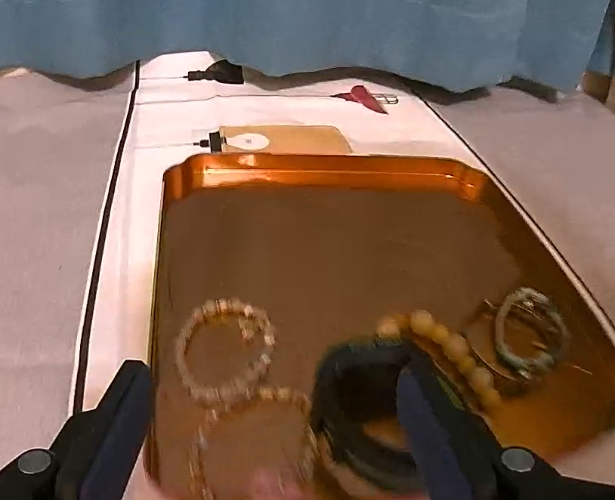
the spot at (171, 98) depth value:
45.2 centimeters
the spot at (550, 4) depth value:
47.5 centimeters
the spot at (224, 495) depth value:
16.7 centimeters
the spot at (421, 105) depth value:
49.9 centimeters
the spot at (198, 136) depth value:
39.5 centimeters
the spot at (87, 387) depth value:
20.1 centimeters
